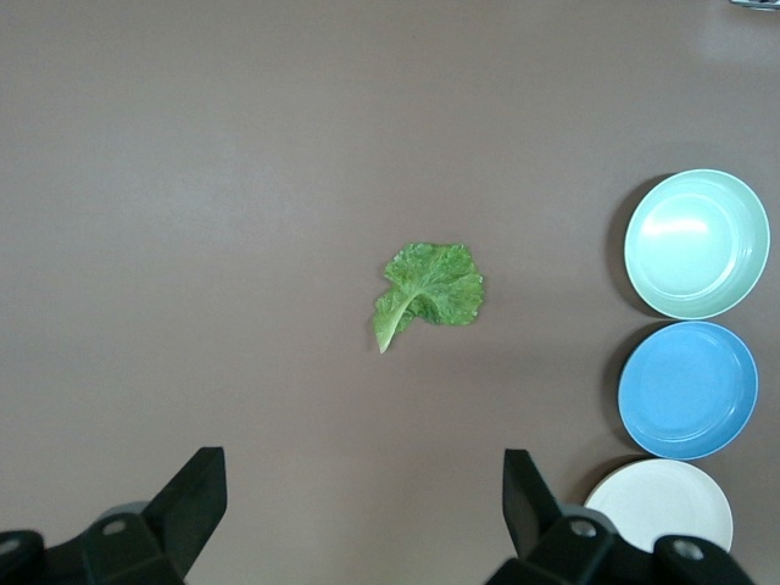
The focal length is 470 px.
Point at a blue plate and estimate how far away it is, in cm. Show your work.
Pixel: (689, 380)
Edges: (687, 322), (687, 458)
Apparent size = 458 − 322 = 136 px
Real size ≈ 19.8 cm
Depth = focal length × real size / apparent size = 470 × 19.8 / 136 = 68.4 cm
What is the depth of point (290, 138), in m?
0.604
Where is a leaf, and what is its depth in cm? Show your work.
Pixel: (436, 289)
Edges: (375, 304), (477, 271)
Apparent size = √((477 − 375)² + (304 − 271)²) = 107 px
Real size ≈ 14.3 cm
Depth = focal length × real size / apparent size = 470 × 14.3 / 107 = 62.8 cm
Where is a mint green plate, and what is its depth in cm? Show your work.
Pixel: (697, 237)
Edges: (697, 170), (697, 318)
Apparent size = 318 − 170 = 148 px
Real size ≈ 19.8 cm
Depth = focal length × real size / apparent size = 470 × 19.8 / 148 = 62.9 cm
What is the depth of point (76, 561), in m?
0.100
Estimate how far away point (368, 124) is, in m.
0.607
